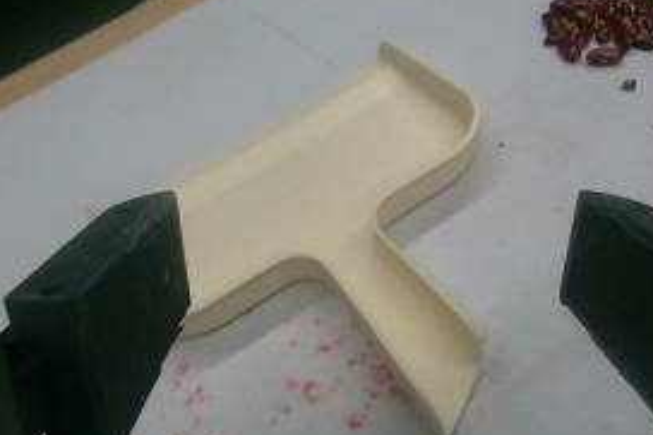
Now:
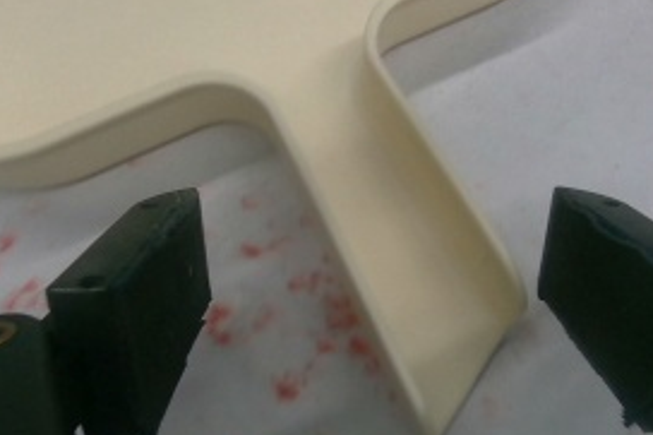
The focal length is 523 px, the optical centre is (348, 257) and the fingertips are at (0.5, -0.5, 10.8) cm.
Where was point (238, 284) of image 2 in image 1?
[319, 368]
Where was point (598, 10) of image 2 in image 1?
[511, 177]
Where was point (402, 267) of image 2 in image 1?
[415, 341]
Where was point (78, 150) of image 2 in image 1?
[221, 307]
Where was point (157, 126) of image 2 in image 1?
[263, 287]
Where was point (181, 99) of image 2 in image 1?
[275, 269]
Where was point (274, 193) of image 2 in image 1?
[334, 314]
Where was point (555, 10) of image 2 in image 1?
[485, 183]
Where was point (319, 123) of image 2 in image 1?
[354, 269]
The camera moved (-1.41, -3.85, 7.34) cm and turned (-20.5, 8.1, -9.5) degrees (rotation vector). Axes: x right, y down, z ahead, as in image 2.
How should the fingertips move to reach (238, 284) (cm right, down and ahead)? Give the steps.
In image 1: (319, 368)
Lens distortion: small
Corrected for the turn = (319, 368) rotated by (20.5, -8.1, 9.5) degrees = (241, 167)
Shift in y = 167 - 284 = -117 px
Pixels from centre = 167 - 257 = -90 px
Depth = (focal length * move down - pixels from centre * move ahead) / shift = (523 * (-3.85) - (-90) * 7.34) / (-117) = (-2013.55 - (-660.6)) / (-117) = -1352.95 / (-117) = 11.6 cm
Right of the camera = (x - centre x) * depth / focal length = (238 - 348) * 11.6 / 523 = -2.4 cm
Down from the camera = (y - centre y) * depth / focal length = (284 - 257) * 11.6 / 523 = 0.6 cm
From the fingertips = (right, down, depth) - fingertips = (-2.4, 0.6, 11.6) - (0.5, -0.5, 10.8) = (-2.9, 1.1, 0.8) cm
Between the fingers? maybe
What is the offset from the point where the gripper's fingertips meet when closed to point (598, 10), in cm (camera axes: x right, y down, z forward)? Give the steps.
In image 1: (511, 177)
Lens distortion: small
Corrected for the turn = (511, 177) rotated by (20.5, -8.1, 9.5) degrees = (475, -1)
Shift in x = 475 - 598 = -123 px
Pixels from centre = 475 - 348 = 127 px
Depth = (focal length * move right - pixels from centre * move ahead) / shift = (523 * (-1.41) - 127 * 7.34) / (-123) = (-737.43 - 932.18) / (-123) = -1669.61 / (-123) = 13.6 cm
Right of the camera = (x - centre x) * depth / focal length = (598 - 348) * 13.6 / 523 = 6.5 cm
Down from the camera = (y - centre y) * depth / focal length = (10 - 257) * 13.6 / 523 = -6.4 cm
From the fingertips = (right, down, depth) - fingertips = (6.5, -6.4, 13.6) - (0.5, -0.5, 10.8) = (6.0, -5.9, 2.8) cm
Between the fingers? no
